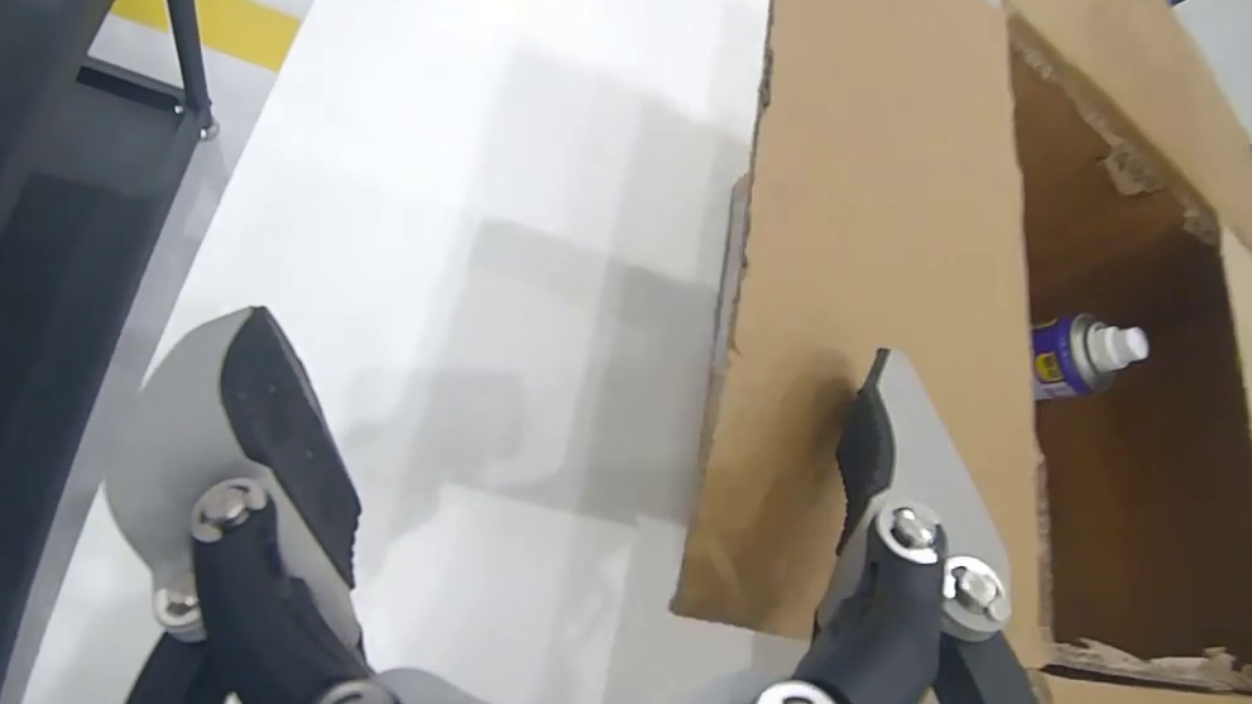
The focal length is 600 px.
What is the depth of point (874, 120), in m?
0.151
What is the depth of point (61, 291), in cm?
62.2
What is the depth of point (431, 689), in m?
0.060
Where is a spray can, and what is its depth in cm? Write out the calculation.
Position in the image: (1087, 353)
Edge pixels: (1083, 315), (1094, 390)
Size in the image = √((1094 - 1083)² + (390 - 315)²) = 76 px
Real size ≈ 4.0 cm
Distance = focal length × real size / size in the image = 600 × 4.0 / 76 = 31.6 cm
